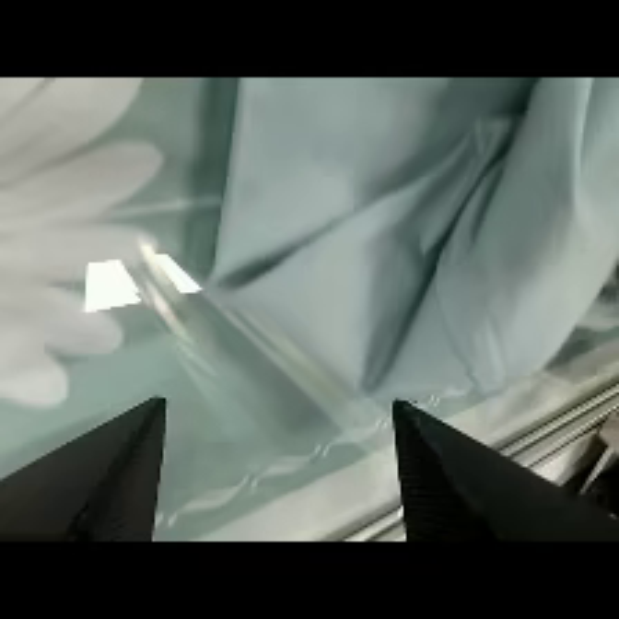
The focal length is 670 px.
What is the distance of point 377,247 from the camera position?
0.216 metres

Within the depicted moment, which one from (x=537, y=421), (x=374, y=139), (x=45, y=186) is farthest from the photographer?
(x=537, y=421)

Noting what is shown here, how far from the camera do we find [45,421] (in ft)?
0.554

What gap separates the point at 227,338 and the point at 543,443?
32.0cm

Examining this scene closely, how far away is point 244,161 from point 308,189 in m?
0.025

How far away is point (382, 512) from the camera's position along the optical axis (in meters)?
0.342

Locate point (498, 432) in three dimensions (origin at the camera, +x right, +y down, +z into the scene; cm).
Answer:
(12.1, 6.5, 38.3)

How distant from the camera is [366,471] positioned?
11.95 inches

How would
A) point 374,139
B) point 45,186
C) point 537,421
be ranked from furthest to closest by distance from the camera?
point 537,421 > point 374,139 > point 45,186

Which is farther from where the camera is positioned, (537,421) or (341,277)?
(537,421)

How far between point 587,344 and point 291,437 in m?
0.230

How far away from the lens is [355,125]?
0.182 meters

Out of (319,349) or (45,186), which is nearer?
(45,186)

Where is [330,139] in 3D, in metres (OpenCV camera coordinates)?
(0.011, -0.049, 0.179)

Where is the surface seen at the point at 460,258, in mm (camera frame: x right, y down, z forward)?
(61, -22, 235)

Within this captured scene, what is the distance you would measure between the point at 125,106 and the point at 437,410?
222mm

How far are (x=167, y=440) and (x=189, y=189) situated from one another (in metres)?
0.082

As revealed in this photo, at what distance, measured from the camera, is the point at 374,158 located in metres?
0.194

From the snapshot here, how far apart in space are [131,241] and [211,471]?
0.099 metres

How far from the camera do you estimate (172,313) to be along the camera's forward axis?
17.6cm

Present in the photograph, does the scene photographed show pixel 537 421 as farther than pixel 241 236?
Yes

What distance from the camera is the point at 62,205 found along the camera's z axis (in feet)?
0.461

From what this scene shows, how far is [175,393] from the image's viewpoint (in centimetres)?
19.3
